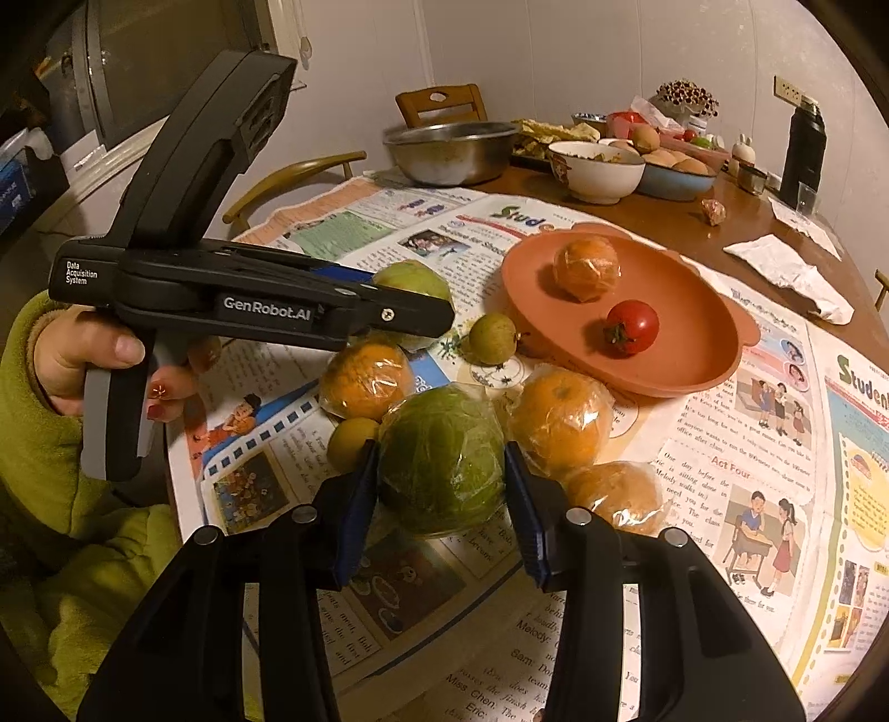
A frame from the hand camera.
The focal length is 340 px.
**Question:** If a ripple spread out evenly in all directions from the camera, which object would it pass second, the tomato at (631,324) or the green fruit at (443,440)?
**Answer:** the tomato

**Question:** Which direction should the tomato at (631,324) be nudged, left or right, to bring it sideways toward the orange at (368,377) in the picture?
**Answer:** left

**Question:** Knock the orange at (368,377) into the tomato at (631,324): which way does the tomato at (631,324) go on camera, left or right?
**Answer:** right

**Question:** Viewed in portrait after an anticlockwise quarter-turn, does the plate at (702,339) lie toward the top or bottom?
**Answer:** top

